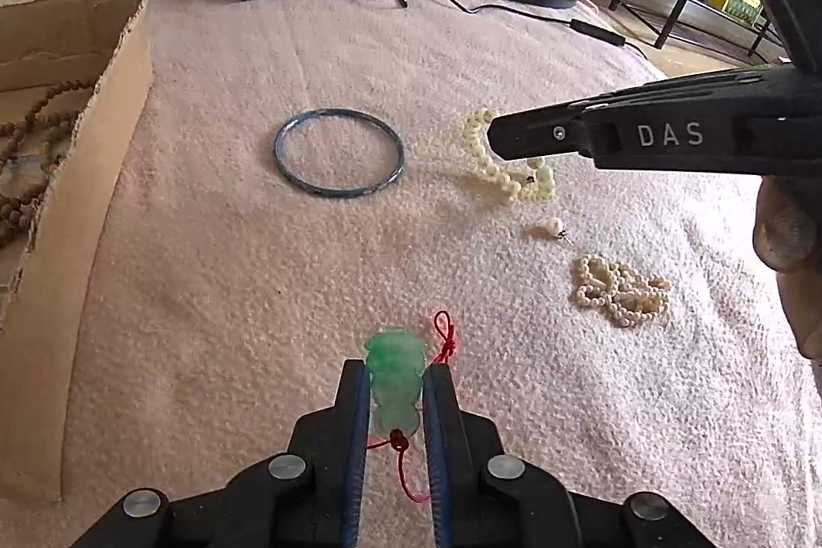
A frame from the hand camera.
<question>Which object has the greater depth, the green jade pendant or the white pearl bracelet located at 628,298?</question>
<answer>The white pearl bracelet</answer>
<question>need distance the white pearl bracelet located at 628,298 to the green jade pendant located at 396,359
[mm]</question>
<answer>Approx. 152 mm</answer>
